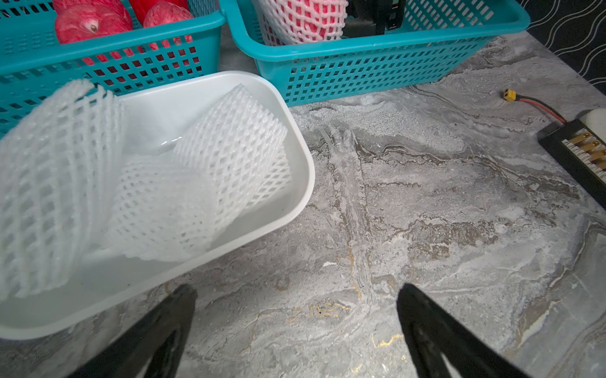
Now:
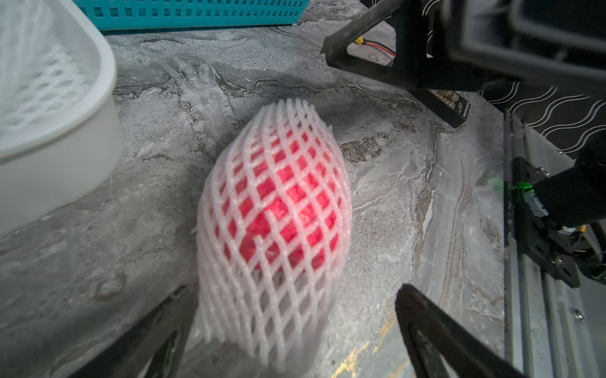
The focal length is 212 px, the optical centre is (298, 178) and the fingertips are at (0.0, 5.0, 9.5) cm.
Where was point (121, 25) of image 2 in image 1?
[303, 100]
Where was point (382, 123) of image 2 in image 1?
[508, 207]
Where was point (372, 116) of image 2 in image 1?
[499, 196]
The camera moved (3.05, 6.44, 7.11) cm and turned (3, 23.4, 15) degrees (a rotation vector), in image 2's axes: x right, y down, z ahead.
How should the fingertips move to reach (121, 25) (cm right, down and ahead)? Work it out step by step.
In image 1: (303, 100)
Lens distortion: small
With the camera's turn undone = (303, 100) rotated by (-3, -23.4, -15) degrees = (192, 119)
Disparity in y = 119 - 25 = 94 px
Pixels from centre = 119 - 178 = -59 px
Depth = (focal length * move down - pixels from centre * move ahead) / disparity = (212 * 6.44 - (-59) * 7.11) / 94 = (1365.28 - (-419.49)) / 94 = 1784.77 / 94 = 19.0 cm
Right of the camera: about -15.9 cm
Down from the camera: about -12.9 cm
From the fingertips = (right, down, depth) - fingertips = (-15.9, -12.9, 19.0) - (0.0, 5.0, 9.5) = (-15.9, -17.9, 9.5) cm
Between the fingers? no
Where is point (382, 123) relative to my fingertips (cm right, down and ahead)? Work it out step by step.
In image 1: (508, 207)
Lens distortion: small, but non-square pixels can throw off triangulation
Depth: about 28.0 cm
Right of the camera: about 11.0 cm
Down from the camera: about -6.8 cm
From the fingertips = (right, down, depth) - fingertips = (11.0, -6.8, 28.0) - (0.0, 5.0, 9.5) = (11.0, -11.8, 18.5) cm
Between the fingers? no
